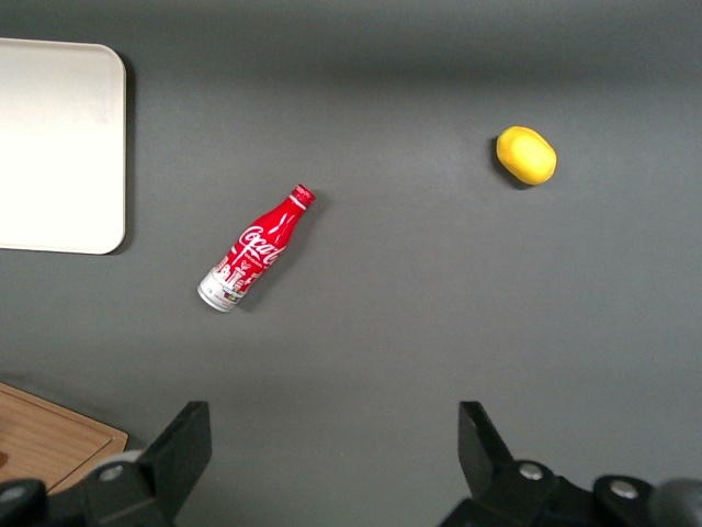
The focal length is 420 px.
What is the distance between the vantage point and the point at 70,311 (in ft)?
1.916

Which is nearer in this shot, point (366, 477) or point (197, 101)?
point (197, 101)

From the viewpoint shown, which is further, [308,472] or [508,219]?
[308,472]

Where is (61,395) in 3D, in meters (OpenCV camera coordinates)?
(-0.419, 0.188, 0.596)

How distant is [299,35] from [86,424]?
60.6cm

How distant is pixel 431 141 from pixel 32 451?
63.0 centimetres

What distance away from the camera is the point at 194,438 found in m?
0.128

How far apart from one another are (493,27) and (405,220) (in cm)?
27.3

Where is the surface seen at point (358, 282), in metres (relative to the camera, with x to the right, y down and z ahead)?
(0.003, 0.025, 0.578)

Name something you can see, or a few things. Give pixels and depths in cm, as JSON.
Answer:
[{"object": "cabinet", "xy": [45, 440], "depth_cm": 53.0}]

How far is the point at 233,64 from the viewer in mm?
550

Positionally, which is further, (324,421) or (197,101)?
(324,421)

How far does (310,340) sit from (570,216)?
0.392m

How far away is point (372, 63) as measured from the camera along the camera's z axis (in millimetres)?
549

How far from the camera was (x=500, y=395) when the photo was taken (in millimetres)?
594

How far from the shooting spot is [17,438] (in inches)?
20.54

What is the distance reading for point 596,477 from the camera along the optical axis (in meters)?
0.606

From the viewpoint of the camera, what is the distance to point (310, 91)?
21.77 inches
